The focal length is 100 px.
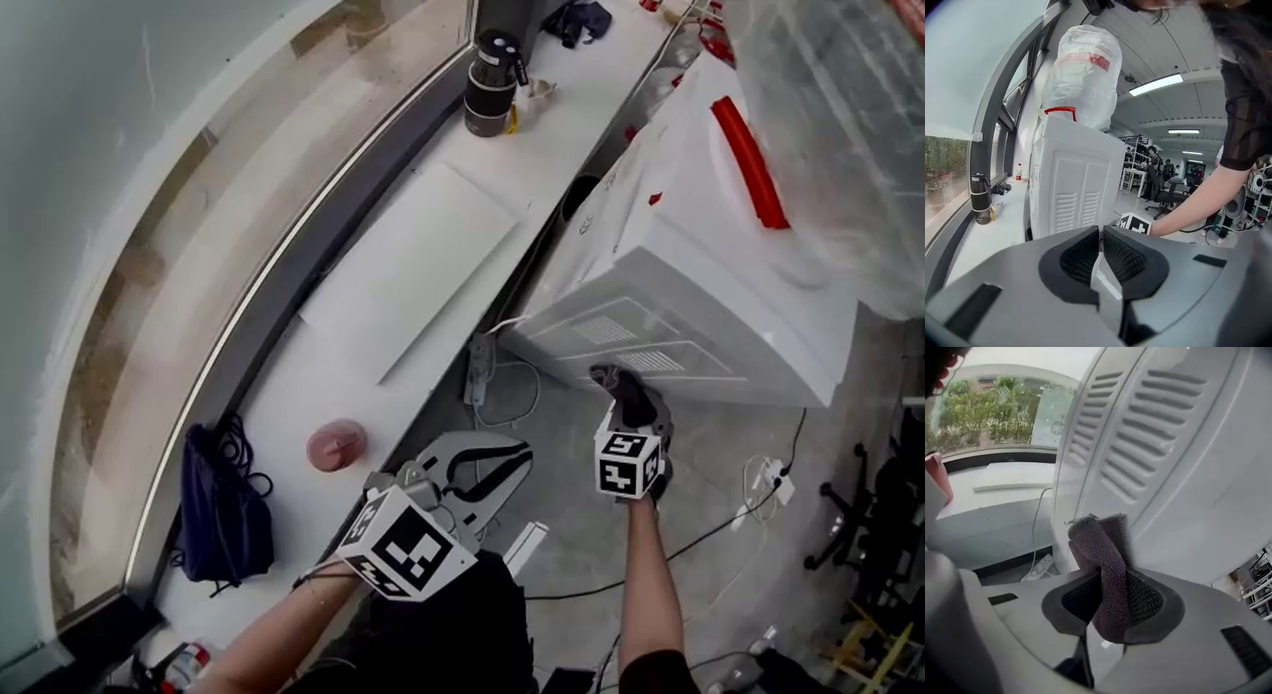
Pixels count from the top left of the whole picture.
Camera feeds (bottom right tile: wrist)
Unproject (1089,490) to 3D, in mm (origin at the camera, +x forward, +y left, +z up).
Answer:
(129, 12, 38)

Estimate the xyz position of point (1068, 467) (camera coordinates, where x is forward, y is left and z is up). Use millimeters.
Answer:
(158, 52, 87)

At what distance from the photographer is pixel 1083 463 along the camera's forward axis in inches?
4.94

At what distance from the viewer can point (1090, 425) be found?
0.098m

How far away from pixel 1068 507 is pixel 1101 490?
9.4cm

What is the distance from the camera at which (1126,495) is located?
8.9cm

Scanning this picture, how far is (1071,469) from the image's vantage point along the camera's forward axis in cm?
15.1

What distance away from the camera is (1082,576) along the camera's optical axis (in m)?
0.083

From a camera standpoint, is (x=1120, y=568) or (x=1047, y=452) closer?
(x=1120, y=568)

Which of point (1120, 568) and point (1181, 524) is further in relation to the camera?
point (1120, 568)

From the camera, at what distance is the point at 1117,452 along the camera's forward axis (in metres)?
0.084

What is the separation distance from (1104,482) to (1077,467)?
58 mm

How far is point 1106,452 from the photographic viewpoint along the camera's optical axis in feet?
0.305

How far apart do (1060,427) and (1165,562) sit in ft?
3.592

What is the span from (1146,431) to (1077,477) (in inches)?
4.18

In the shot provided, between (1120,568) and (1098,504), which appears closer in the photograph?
(1120,568)

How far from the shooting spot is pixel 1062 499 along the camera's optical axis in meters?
0.197

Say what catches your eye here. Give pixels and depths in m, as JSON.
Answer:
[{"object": "dark purplish cloth", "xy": [1106, 571], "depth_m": 0.090}]
